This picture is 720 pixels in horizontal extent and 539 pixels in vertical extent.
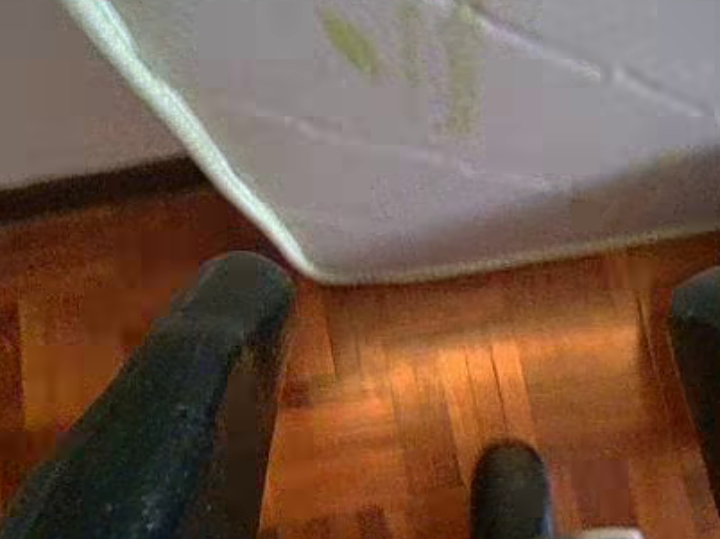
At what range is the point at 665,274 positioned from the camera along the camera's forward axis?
69.3 centimetres

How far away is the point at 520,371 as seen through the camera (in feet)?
2.27

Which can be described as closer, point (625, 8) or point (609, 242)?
point (625, 8)

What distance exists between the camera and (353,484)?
2.226 feet

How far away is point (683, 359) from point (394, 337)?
613 mm

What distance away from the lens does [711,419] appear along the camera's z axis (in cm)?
8.9

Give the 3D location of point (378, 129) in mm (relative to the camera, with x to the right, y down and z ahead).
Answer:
(11, -73, 383)

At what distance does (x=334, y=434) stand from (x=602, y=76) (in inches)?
17.54

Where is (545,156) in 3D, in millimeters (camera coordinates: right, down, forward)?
(117, -71, 449)

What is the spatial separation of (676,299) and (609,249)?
63.2 cm

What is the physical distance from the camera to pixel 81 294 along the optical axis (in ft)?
2.48

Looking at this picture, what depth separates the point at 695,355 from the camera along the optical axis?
9.2cm

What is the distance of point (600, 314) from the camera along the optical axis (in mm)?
696

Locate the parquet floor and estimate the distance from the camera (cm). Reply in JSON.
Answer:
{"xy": [428, 385], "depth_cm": 69.5}

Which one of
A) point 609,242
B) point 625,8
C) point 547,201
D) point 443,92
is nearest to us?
point 625,8

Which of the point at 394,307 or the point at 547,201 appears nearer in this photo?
the point at 547,201

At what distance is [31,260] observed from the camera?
30.51 inches

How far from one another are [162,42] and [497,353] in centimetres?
48.8
